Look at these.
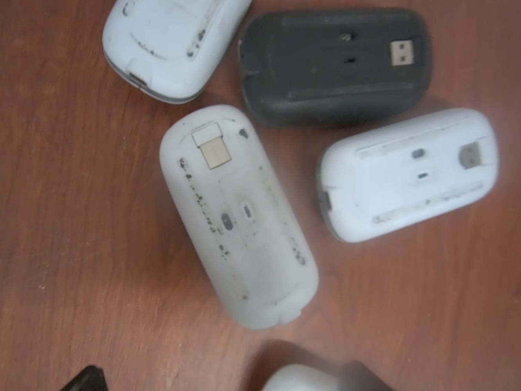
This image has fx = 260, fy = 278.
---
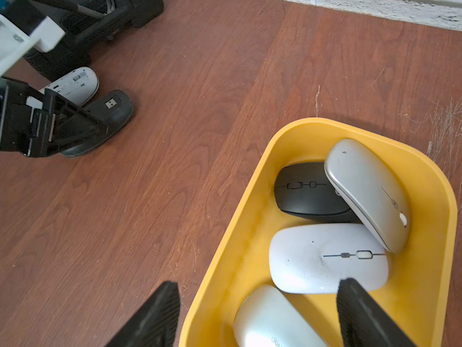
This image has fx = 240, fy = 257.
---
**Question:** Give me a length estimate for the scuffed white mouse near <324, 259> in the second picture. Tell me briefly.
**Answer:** Best guess, 11.0 cm.

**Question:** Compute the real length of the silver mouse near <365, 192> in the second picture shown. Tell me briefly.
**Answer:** About 10.2 cm, I think.

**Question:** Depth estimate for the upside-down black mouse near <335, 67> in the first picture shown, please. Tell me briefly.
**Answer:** 13.5 cm from the camera.

